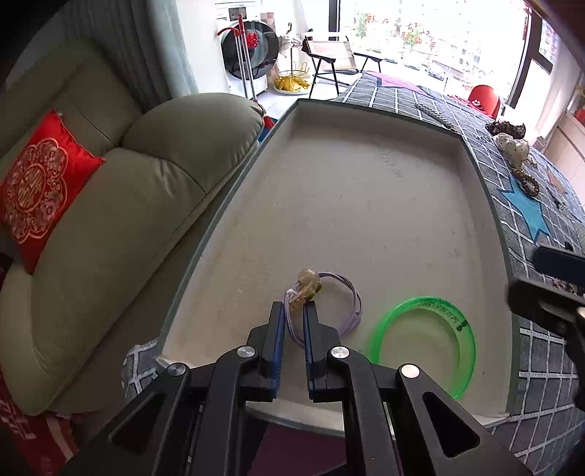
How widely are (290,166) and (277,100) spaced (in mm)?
1713

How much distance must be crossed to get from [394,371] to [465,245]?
5.71 inches

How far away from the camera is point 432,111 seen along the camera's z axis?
11.63 inches

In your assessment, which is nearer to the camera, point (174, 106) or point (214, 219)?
point (214, 219)

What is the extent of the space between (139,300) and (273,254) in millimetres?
356

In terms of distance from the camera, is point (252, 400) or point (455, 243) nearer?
point (252, 400)

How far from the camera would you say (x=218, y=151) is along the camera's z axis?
0.379 meters

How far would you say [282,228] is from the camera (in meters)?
0.164

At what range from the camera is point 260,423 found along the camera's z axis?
0.330ft

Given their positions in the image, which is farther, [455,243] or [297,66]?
[297,66]

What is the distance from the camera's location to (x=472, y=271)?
14.1 cm

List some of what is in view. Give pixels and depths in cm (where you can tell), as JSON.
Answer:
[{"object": "lilac cord bracelet", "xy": [356, 308]}, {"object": "beige tray", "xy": [366, 205], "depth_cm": 17.5}]

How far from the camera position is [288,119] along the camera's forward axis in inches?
8.48

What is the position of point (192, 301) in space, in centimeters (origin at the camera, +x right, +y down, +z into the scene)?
(-6.0, 3.0, 12.1)

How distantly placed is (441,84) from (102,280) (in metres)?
2.526

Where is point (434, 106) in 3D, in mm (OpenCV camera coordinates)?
(282, -291, 324)

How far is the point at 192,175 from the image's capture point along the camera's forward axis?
0.363 m

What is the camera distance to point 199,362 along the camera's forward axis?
0.113 m
